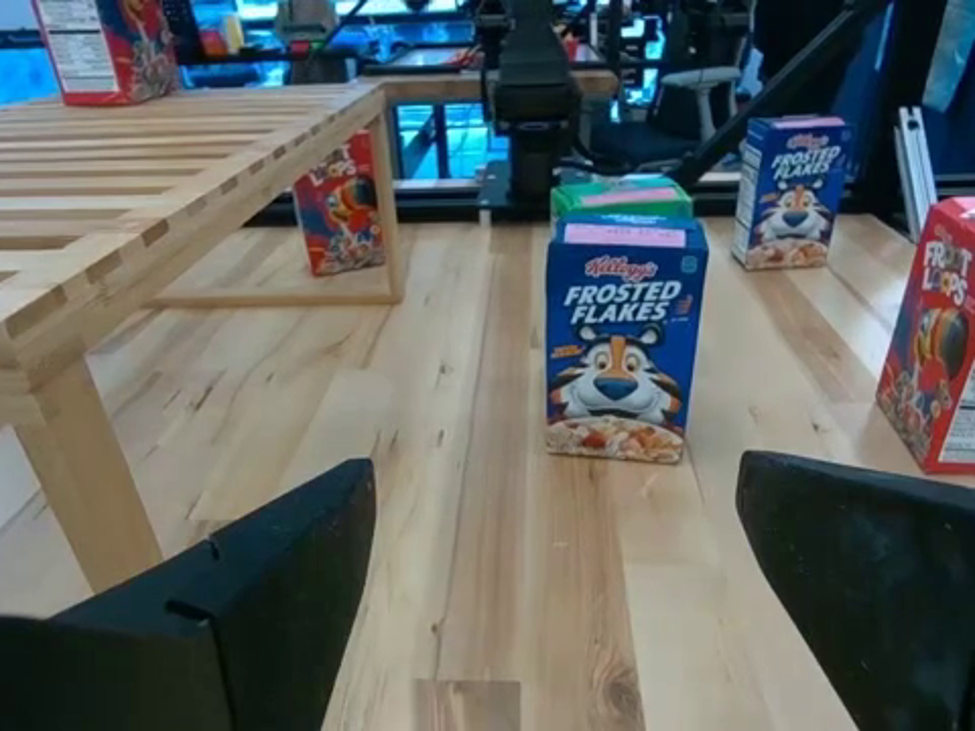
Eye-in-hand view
The blue cereal box at x=624, y=260 wider than 0.1m? Write 1 for yes and 0 for no.
Answer:
0
From the blue cereal box at x=624, y=260, in which camera directions and by how much does the red cereal box at x=336, y=202 lie? Left/right, up/down, forward/back please. In meters, please. Use signs: + is left and down and forward.
Answer:
+0.206, -0.102, +0.285
Taking the green box at x=646, y=195 as the fixed target, in which direction, right or left, must the red cereal box at x=336, y=202 travel within the frame?
Answer:
right
Okay, so there's the green box at x=646, y=195. Is the red cereal box at x=336, y=202 closer to the camera than that, or farther?
Answer:
farther
